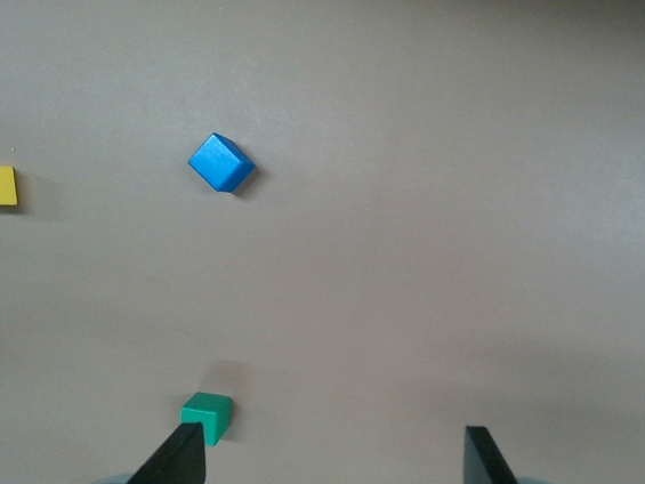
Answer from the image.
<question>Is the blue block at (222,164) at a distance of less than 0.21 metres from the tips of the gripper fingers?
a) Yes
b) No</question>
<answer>b</answer>
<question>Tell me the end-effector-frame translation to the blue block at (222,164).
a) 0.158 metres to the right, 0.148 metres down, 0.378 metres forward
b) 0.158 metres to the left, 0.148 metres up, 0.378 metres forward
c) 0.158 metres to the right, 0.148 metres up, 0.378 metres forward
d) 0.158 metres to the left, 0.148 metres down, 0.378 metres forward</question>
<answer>b</answer>
